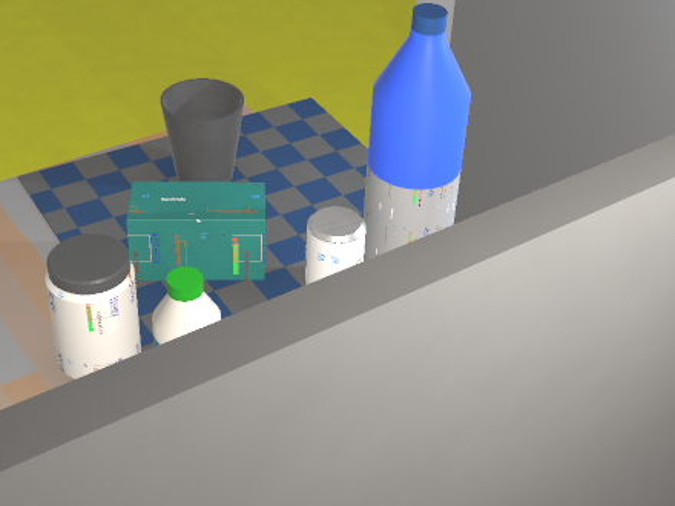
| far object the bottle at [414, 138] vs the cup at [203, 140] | cup |
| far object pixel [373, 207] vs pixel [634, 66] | pixel [634, 66] |
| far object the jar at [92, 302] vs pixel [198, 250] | pixel [198, 250] |
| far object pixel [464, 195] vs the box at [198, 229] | pixel [464, 195] |
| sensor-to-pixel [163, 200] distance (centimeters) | 112.1 |
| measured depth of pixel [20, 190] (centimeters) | 125.6 |
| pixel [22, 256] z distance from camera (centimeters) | 116.6 |
